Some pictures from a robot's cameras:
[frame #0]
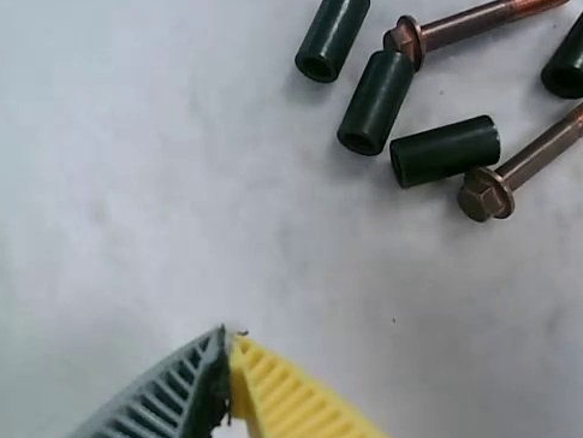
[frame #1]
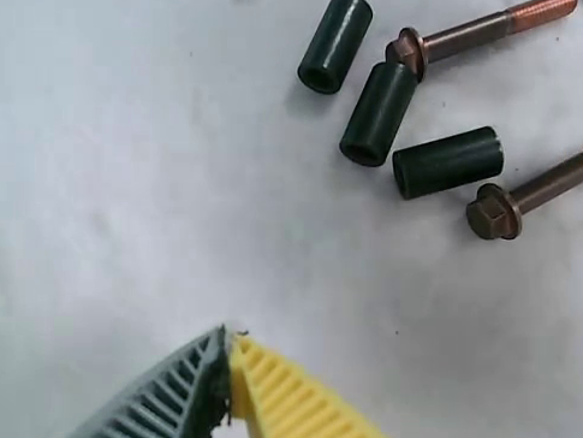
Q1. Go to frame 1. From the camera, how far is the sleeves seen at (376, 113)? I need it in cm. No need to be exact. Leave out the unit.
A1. 18

